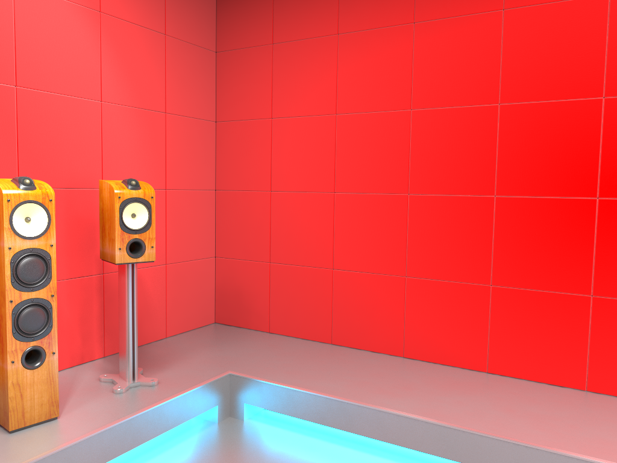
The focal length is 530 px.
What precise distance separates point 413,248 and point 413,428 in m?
1.13

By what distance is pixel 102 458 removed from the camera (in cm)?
225

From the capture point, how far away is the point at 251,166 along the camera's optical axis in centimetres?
378

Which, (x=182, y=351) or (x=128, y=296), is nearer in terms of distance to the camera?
(x=128, y=296)

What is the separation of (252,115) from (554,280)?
221cm

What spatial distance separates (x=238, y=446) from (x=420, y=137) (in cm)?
197

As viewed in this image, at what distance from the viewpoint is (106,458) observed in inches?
89.1

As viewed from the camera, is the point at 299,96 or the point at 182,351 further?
the point at 299,96

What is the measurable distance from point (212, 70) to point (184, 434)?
97.5 inches

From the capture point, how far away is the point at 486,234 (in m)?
2.98

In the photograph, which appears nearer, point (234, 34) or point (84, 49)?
point (84, 49)

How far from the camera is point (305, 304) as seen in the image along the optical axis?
3621 mm

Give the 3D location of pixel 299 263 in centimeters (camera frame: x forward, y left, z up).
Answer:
(362, 6, -21)

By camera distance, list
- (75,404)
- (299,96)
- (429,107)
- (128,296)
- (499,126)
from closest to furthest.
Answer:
(75,404) < (128,296) < (499,126) < (429,107) < (299,96)

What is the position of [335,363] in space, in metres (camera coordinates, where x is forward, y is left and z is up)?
(3.14, -0.16, -0.78)

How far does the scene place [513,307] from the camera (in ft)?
9.63

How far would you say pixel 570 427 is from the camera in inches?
92.1

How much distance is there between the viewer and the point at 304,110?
139 inches

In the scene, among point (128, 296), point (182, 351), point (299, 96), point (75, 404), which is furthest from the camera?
point (299, 96)

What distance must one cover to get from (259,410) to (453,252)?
1432 mm

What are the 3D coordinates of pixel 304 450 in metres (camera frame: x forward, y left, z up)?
(2.61, 0.02, -1.07)

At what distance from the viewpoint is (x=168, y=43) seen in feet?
11.4

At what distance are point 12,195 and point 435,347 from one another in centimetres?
235
